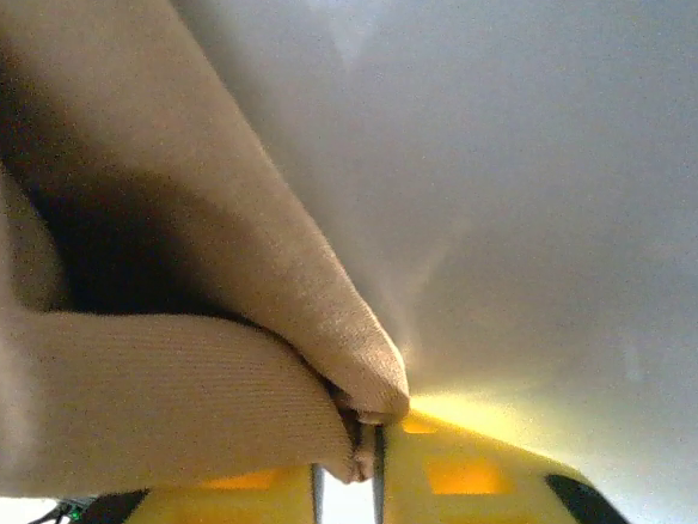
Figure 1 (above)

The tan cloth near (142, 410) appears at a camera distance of 6cm.
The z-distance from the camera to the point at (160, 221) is 7cm.
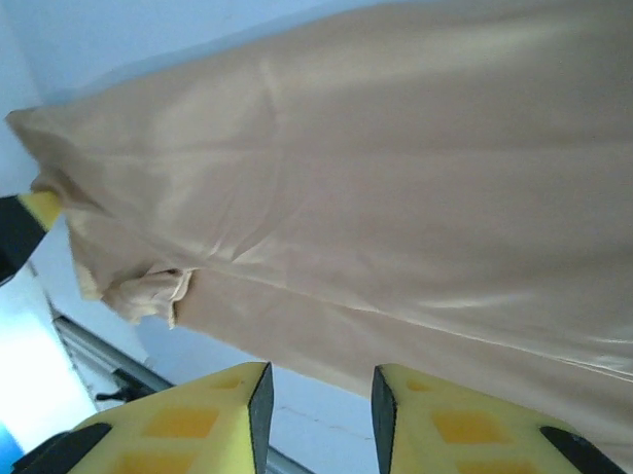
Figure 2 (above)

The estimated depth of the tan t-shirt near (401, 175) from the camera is 16cm.
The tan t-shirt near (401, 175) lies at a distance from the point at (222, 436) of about 13cm.
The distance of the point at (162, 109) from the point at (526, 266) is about 21cm.
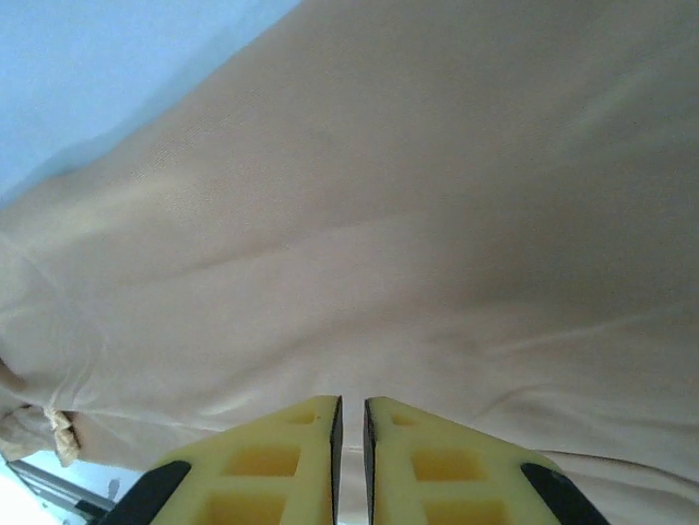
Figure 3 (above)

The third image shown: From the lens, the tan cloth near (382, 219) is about 11cm away.
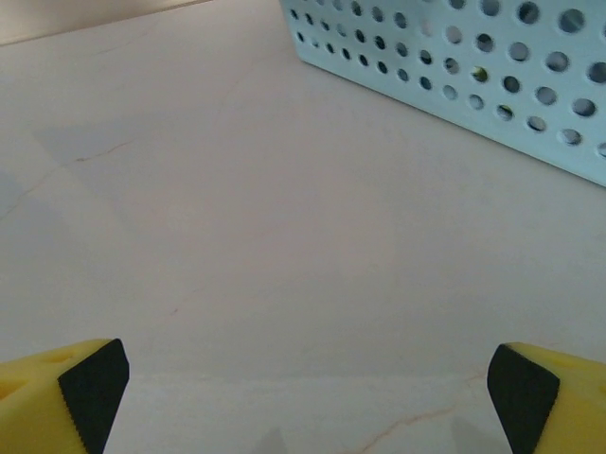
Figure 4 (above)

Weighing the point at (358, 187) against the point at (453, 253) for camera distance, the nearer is the point at (453, 253).
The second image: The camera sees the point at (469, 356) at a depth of 18cm.
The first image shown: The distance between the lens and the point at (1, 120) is 6cm.
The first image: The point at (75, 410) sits 5cm from the camera.
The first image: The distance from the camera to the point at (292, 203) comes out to 7cm.
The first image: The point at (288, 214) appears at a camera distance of 7cm.
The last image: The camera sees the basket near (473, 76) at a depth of 18cm.
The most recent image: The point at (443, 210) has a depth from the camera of 18cm.
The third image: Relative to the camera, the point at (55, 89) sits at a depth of 14cm.
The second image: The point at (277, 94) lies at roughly 18cm from the camera.
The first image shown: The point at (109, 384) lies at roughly 5cm from the camera.
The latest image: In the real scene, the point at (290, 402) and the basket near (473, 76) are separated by 17cm, point to point.
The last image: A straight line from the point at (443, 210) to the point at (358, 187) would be 4cm long.
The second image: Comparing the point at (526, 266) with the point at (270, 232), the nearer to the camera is the point at (526, 266).
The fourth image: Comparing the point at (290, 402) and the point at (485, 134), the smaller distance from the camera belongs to the point at (290, 402).
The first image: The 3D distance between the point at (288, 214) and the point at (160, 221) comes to 2cm.
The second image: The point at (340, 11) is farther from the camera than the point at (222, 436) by 9cm.
